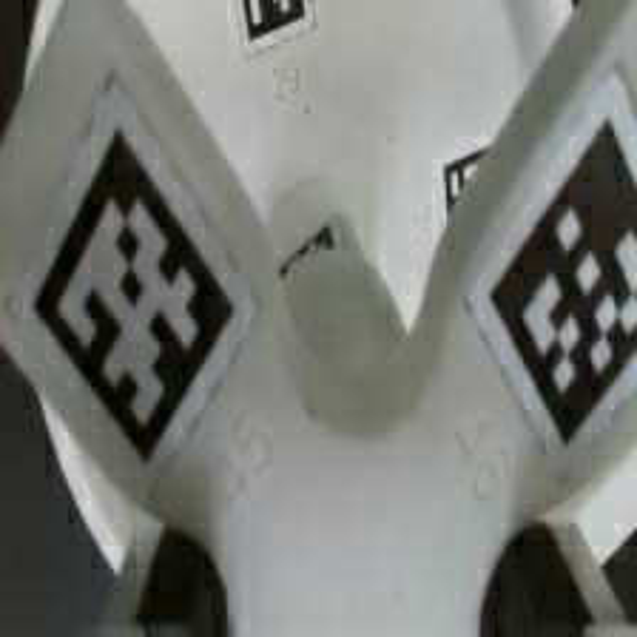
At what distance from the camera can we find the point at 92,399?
0.063 meters

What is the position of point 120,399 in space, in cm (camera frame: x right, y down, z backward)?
(-2.8, 0.7, -6.3)

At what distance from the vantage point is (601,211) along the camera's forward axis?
60 mm

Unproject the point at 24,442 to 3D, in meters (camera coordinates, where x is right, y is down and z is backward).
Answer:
(-0.120, 0.029, -0.181)

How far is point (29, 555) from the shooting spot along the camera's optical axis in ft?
0.624

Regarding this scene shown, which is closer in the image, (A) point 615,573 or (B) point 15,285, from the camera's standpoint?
(B) point 15,285

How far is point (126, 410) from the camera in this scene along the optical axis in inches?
2.50

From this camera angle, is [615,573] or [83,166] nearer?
[83,166]

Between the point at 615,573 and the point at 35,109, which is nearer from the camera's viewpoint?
the point at 35,109

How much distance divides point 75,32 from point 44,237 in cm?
1.5

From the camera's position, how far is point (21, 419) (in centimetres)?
17.9

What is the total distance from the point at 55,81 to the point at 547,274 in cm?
6.4

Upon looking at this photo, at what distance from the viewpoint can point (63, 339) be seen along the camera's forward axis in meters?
0.060

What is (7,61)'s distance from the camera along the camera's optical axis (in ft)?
0.502

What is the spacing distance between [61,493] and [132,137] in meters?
0.166

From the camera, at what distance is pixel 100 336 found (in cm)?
6.1

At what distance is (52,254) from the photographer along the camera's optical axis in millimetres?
58

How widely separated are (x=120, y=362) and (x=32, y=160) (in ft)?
0.058

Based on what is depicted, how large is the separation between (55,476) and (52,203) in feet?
0.513

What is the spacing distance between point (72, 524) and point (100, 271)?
0.529 feet

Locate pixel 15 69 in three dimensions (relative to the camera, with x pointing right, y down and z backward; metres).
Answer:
(-0.106, -0.047, -0.155)
